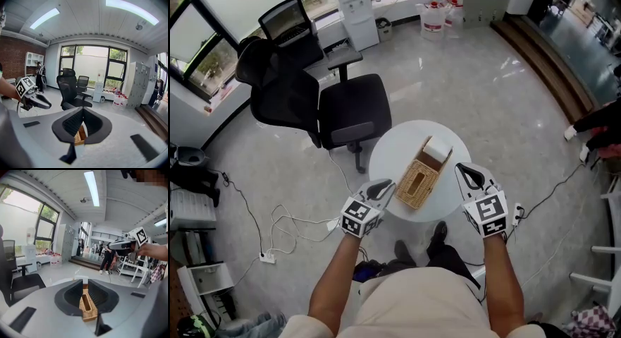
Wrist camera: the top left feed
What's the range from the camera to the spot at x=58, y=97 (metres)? about 2.022 m
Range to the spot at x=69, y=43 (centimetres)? about 216.9 cm
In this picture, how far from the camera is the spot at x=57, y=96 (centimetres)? about 201.7 cm
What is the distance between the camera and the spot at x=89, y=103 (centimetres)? about 107.0 cm
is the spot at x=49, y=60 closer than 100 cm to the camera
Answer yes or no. no
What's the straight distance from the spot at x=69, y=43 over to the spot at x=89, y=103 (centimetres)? about 297.9 cm
